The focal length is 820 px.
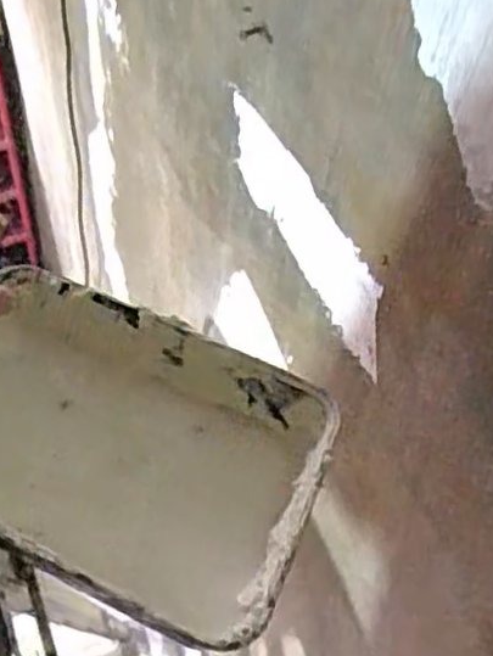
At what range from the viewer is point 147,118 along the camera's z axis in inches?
32.19

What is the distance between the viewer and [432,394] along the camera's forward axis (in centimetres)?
40.9

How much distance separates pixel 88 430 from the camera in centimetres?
36.9

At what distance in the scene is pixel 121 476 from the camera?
1.164 feet

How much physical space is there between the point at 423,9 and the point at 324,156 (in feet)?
0.45

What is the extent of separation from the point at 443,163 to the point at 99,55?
69.9 cm

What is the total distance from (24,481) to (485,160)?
0.23m

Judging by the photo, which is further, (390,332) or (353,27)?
(390,332)

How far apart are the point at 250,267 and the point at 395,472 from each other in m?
0.21

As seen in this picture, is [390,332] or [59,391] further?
[390,332]

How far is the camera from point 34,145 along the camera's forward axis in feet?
7.53

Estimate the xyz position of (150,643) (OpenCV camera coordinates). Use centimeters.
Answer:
(-23.9, 76.9, 207.8)

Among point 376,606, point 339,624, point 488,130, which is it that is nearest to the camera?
point 488,130

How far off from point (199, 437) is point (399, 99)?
6.84 inches

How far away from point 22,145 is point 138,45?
1656 mm

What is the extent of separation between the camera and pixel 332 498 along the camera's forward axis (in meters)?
0.59

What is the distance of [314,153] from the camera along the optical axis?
0.46 metres

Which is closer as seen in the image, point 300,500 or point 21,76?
point 300,500

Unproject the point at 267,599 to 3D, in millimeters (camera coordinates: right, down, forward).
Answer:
(7, 93, 293)

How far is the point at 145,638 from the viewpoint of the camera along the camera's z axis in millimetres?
2093

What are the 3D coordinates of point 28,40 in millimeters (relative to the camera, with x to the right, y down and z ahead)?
(-570, -752, 2064)

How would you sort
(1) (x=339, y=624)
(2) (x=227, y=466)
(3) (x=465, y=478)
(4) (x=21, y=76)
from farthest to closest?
1. (4) (x=21, y=76)
2. (1) (x=339, y=624)
3. (3) (x=465, y=478)
4. (2) (x=227, y=466)

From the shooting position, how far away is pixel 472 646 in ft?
1.43
